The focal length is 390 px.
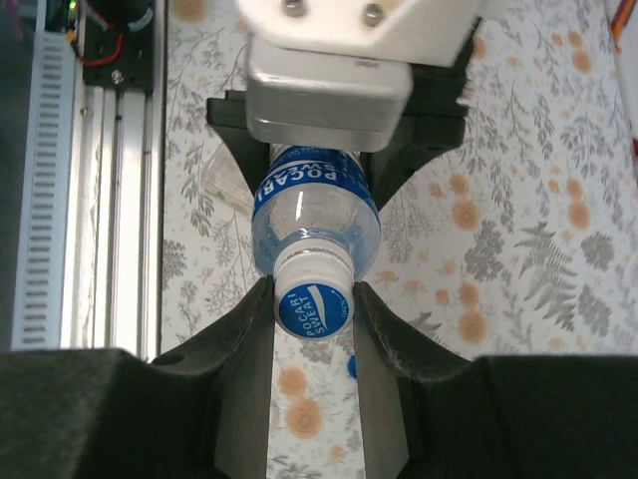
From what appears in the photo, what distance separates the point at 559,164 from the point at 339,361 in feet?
1.457

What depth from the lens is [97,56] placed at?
16.79 inches

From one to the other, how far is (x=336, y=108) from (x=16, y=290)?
418mm

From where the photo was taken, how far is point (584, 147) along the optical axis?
60.5 cm

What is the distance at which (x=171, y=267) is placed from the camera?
41.8 centimetres

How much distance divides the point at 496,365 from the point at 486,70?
25.48 inches

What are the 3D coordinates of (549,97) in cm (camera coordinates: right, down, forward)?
(35.5, -21.8, 60.3)

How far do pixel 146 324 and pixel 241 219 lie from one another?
15.0cm

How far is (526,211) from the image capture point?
1.815 ft

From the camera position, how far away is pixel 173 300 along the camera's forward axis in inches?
16.23

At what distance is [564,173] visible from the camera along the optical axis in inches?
23.01

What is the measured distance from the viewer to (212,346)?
3.24 inches

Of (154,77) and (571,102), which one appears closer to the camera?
(154,77)

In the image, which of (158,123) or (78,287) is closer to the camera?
(78,287)

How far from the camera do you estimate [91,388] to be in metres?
0.033

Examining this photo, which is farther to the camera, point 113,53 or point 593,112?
point 593,112

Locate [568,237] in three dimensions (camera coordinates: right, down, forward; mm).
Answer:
(360, -1, 565)

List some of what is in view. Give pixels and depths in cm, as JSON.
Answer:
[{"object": "bottle", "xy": [314, 205], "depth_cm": 15.9}]
